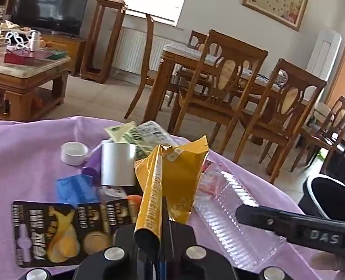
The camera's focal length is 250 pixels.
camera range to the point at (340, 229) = 12.4 cm.
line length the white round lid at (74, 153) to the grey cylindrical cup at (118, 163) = 8.9 cm.
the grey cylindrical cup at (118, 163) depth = 27.7 cm.
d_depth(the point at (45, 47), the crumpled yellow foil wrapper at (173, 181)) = 168.4 cm.
